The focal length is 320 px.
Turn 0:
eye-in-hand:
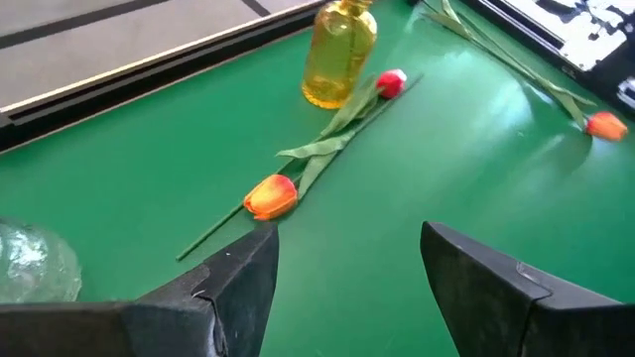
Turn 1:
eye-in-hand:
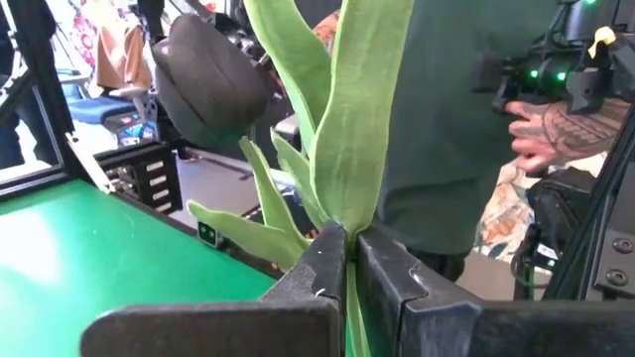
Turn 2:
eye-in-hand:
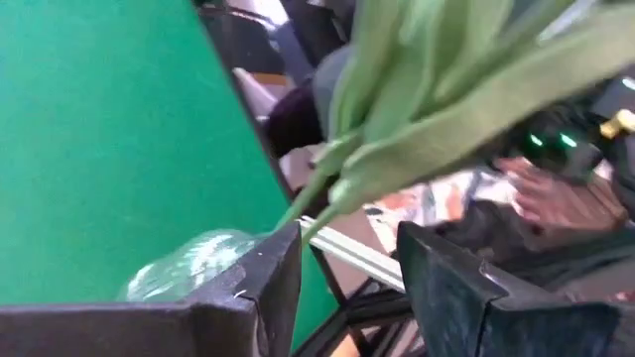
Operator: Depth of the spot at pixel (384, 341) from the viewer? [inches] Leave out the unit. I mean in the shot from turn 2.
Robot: 14.0
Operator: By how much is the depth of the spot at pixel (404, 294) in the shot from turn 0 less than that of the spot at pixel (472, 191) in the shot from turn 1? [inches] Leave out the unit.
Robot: 13.5
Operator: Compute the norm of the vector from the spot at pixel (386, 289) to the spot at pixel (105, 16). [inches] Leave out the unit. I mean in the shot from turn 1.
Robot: 135.6
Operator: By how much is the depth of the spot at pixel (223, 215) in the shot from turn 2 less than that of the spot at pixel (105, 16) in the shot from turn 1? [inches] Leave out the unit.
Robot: 92.1
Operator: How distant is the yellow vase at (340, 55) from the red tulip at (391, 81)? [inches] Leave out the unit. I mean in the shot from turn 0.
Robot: 3.9
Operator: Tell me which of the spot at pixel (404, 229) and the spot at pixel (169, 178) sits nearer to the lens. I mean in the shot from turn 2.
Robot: spot at pixel (404, 229)
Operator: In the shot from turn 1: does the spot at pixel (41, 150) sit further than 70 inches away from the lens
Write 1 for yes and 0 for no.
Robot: 0
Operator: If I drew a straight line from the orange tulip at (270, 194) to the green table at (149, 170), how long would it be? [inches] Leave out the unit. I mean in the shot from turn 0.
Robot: 4.6
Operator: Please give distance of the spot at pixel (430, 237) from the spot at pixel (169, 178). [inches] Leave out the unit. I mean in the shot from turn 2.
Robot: 9.9
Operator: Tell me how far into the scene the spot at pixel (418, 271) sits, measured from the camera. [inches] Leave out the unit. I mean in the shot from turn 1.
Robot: 2.7
